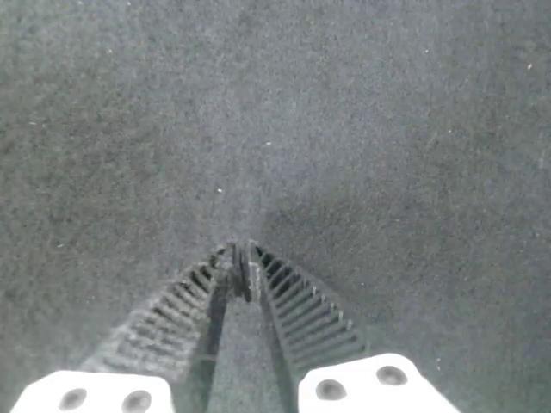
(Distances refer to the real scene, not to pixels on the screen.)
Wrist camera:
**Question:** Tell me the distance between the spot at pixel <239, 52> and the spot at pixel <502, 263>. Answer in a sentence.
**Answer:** My estimate is 125 mm.

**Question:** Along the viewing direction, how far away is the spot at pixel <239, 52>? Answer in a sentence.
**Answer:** It's roughly 142 mm from the lens.

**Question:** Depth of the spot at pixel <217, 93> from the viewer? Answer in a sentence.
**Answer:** Its depth is about 143 mm.

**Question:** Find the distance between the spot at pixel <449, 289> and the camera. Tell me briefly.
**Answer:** Looks like 147 mm.

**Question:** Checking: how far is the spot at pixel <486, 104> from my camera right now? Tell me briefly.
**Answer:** Approximately 143 mm.

